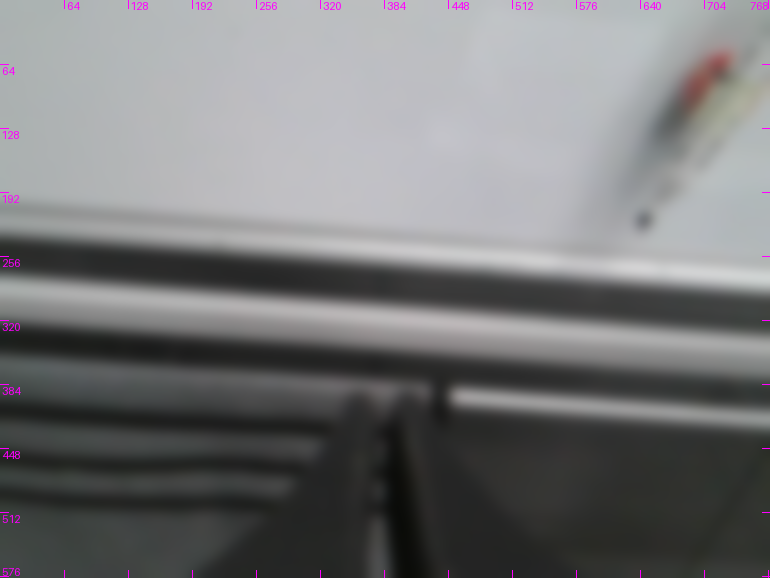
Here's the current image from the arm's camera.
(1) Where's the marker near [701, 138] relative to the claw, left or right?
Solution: right
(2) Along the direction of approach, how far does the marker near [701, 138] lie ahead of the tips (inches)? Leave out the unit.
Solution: 5.3
